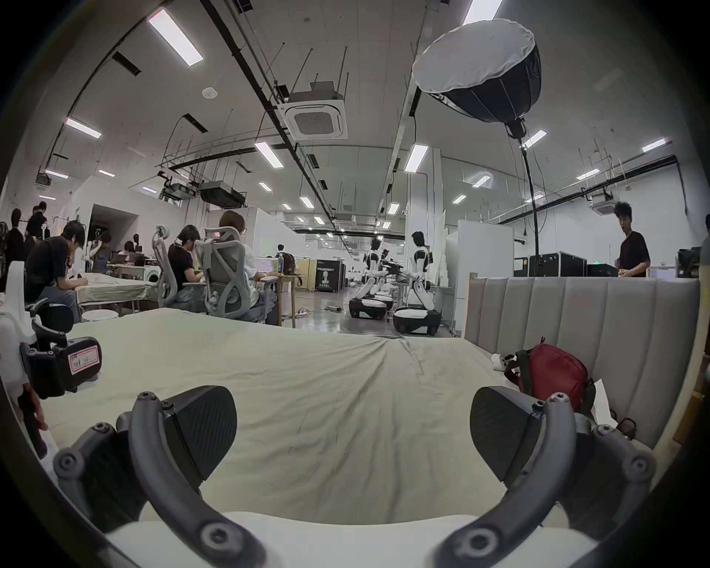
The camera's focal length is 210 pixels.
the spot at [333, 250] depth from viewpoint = 7.9 m
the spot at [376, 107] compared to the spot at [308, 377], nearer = the spot at [308, 377]
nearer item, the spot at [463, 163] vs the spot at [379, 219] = the spot at [463, 163]
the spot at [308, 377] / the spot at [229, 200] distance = 7.7 m
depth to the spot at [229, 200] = 6.1 m
